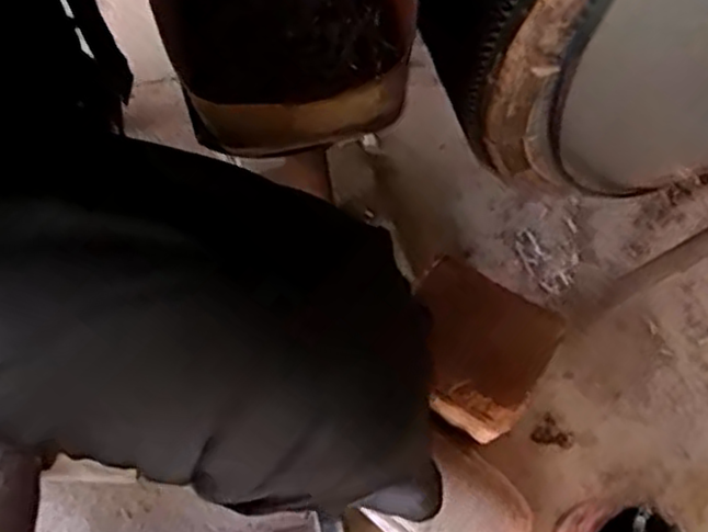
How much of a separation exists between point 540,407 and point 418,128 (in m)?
0.318

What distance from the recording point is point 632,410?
75.9cm

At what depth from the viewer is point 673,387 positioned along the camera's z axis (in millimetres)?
765

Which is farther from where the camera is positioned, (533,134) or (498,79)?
(533,134)

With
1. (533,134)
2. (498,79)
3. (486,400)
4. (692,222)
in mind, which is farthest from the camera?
(692,222)

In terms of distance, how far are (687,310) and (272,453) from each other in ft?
1.978

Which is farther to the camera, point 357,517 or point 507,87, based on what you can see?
point 357,517

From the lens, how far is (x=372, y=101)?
38.2 centimetres

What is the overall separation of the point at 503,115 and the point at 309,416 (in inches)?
8.27

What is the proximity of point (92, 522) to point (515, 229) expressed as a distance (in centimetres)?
49.2

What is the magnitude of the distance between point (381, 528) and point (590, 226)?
0.363 metres

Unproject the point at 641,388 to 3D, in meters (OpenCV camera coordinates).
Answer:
(0.282, 0.119, 0.764)

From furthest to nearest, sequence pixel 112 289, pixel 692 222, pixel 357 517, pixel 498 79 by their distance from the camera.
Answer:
pixel 692 222
pixel 357 517
pixel 498 79
pixel 112 289

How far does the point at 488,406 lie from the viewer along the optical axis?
0.544 meters

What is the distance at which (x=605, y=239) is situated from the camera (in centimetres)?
80.0

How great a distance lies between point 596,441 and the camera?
2.462 ft

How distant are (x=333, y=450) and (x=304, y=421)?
2.0 centimetres

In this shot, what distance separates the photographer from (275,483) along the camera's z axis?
0.324 meters

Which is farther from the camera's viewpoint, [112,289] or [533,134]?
[533,134]

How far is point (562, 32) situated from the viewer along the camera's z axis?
352mm

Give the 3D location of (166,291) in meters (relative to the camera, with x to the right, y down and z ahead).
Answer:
(-0.072, 0.009, 0.306)

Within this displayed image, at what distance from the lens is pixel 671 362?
2.531 feet

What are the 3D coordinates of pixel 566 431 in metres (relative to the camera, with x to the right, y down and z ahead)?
(0.201, 0.155, 0.744)
